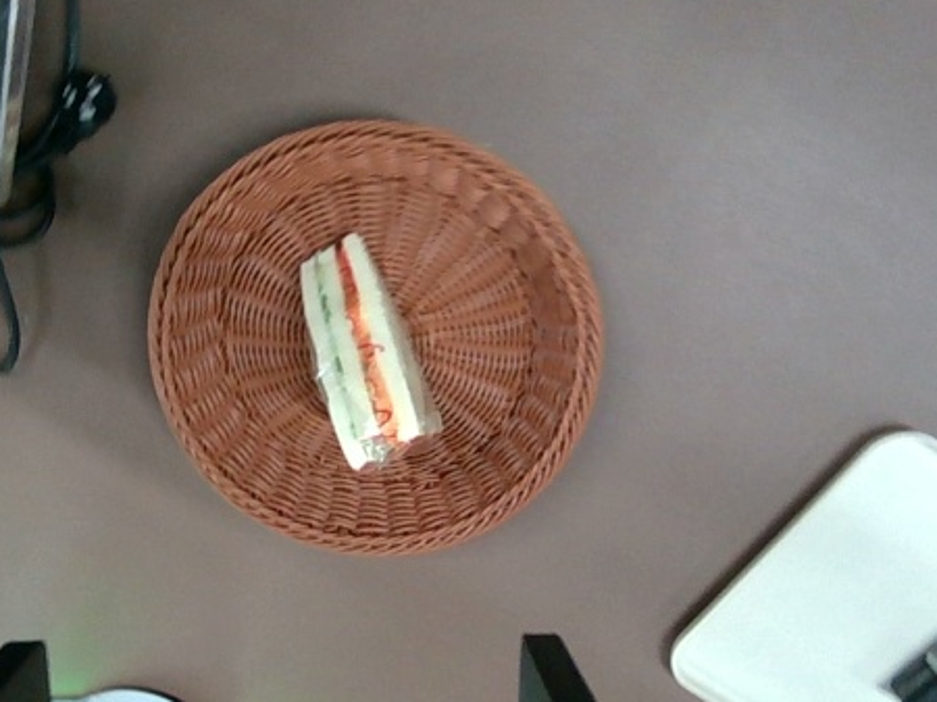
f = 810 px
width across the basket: 29.4 centimeters
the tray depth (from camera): 62.1 centimeters
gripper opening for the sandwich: 5.9 centimeters
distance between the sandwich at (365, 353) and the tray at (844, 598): 43.2 centimeters
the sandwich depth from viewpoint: 48.8 centimeters
